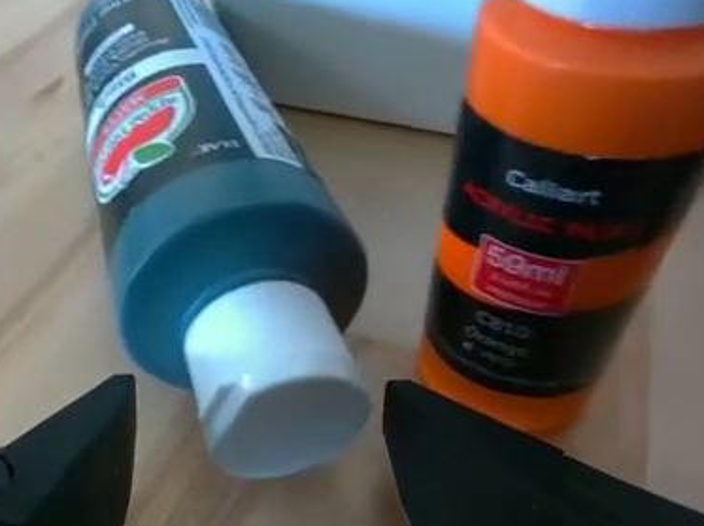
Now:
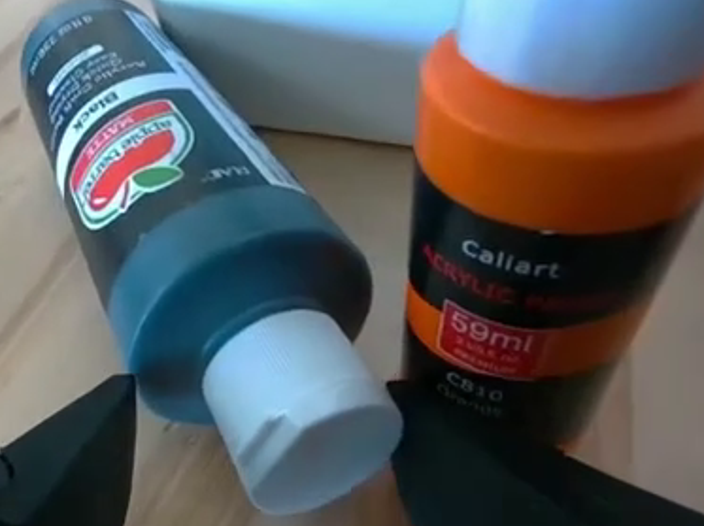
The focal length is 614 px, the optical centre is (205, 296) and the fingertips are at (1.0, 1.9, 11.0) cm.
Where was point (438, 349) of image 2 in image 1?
[471, 289]
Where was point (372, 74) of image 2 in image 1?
[399, 65]
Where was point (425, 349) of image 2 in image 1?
[457, 292]
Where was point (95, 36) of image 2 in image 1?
[130, 15]
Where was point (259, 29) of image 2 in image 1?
[302, 11]
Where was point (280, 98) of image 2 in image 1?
[314, 79]
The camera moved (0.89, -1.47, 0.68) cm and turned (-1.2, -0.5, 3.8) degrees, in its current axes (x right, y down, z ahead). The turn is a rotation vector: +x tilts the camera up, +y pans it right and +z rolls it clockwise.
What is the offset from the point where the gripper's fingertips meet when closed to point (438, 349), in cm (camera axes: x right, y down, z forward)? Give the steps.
Same point in image 1: (471, 289)
Lens distortion: small
Without the rotation = (471, 289) rotated by (1.2, 0.5, -3.8) degrees = (476, 258)
Shift in y = 258 − 349 = -91 px
Pixels from centre = 258 − 296 = -38 px
Depth = (focal length × move down − pixels from centre × move ahead) ÷ shift = (614 × (-1.47) − (-38) × 0.68) ÷ (-91) = (-902.58 − (-25.84)) ÷ (-91) = -876.74 ÷ (-91) = 9.6 cm
Right of the camera = (x − centre x) × depth ÷ focal length = (438 − 205) × 9.6 ÷ 614 = 3.6 cm
Down from the camera = (y − centre y) × depth ÷ focal length = (349 − 296) × 9.6 ÷ 614 = 0.8 cm
From the fingertips = (right, down, depth) − fingertips = (3.6, 0.8, 9.6) − (1.0, 1.9, 11.0) = (2.6, -1.1, -1.4) cm
Would closing now pinch that exact spot? maybe
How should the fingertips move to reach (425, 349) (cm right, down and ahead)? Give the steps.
Same point in image 1: (457, 292)
Lens distortion: small
Without the rotation = (457, 292) rotated by (1.2, 0.5, -3.8) degrees = (462, 262)
Shift in y = 262 − 349 = -87 px
Pixels from centre = 262 − 296 = -34 px
Depth = (focal length × move down − pixels from centre × move ahead) ÷ shift = (614 × (-1.47) − (-34) × 0.68) ÷ (-87) = (-902.58 − (-23.12)) ÷ (-87) = -879.46 ÷ (-87) = 10.1 cm
Right of the camera = (x − centre x) × depth ÷ focal length = (425 − 205) × 10.1 ÷ 614 = 3.6 cm
Down from the camera = (y − centre y) × depth ÷ focal length = (349 − 296) × 10.1 ÷ 614 = 0.9 cm
From the fingertips = (right, down, depth) − fingertips = (3.6, 0.9, 10.1) − (1.0, 1.9, 11.0) = (2.6, -1.0, -0.9) cm
Would closing now pinch that exact spot? maybe
